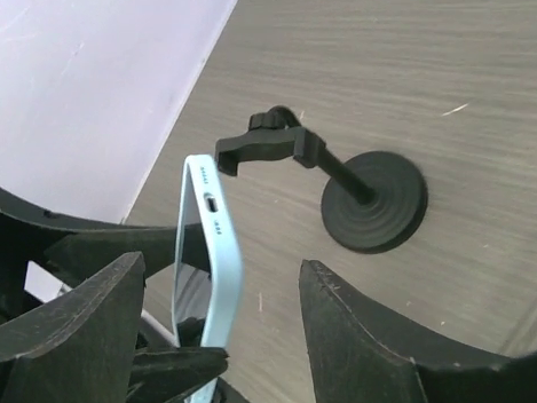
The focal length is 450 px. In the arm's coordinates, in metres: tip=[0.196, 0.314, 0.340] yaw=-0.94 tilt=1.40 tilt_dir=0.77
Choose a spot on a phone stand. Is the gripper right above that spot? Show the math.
Phone stand: pixel (376, 194)
Where the gripper would land: (466, 376)
Error right in the image ≈ -0.041 m
Error up in the image ≈ 0.177 m
Image right, in the arm's axes = (cos(yaw), sin(yaw)) = (cos(-0.94), sin(-0.94)) = (0.590, -0.808)
Image up, in the arm's axes = (-sin(yaw), cos(yaw)) = (0.808, 0.590)
Move = error right * image right + error up * image up = -0.041 * (0.590, -0.808) + 0.177 * (0.808, 0.590) = (0.119, 0.138) m
Target = tip + move = (0.196, 0.314) + (0.119, 0.138) = (0.315, 0.452) m
Distance to move = sqrt(0.119^2 + 0.138^2) = 0.182 m
Lined up (within 0.02 m)? 0.182 >= 0.02, so no
